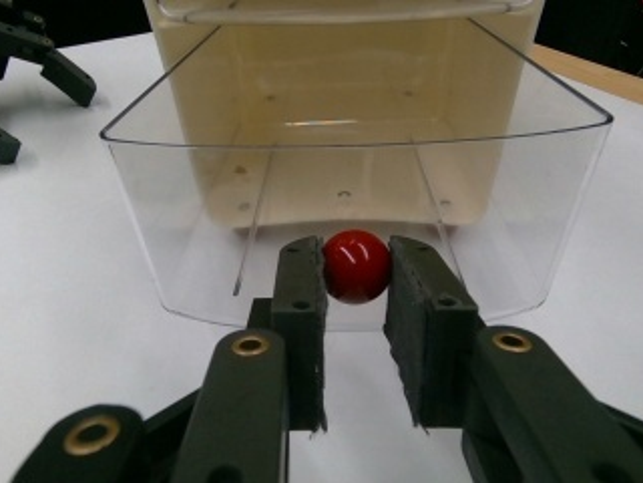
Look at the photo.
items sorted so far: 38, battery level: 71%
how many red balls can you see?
just one
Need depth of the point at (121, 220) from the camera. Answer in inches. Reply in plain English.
9.3 in from the camera.
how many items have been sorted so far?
38 items
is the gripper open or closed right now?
closed on something
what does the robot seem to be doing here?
it seems to be moving a small red ball at a clear plastic bin.
